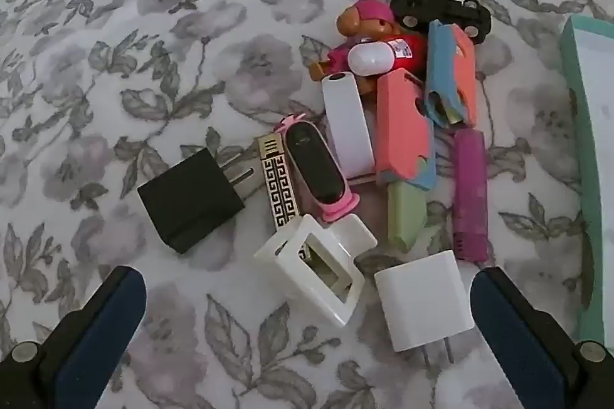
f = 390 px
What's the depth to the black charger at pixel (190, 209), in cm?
21.1 centimeters.
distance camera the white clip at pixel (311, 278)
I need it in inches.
6.8 inches.
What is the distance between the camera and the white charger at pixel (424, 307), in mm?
169 millimeters.
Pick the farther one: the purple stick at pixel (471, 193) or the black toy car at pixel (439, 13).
The black toy car.
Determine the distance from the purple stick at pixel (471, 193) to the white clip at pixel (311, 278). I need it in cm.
10.5 centimeters.
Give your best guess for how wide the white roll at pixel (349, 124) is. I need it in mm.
20 millimeters.
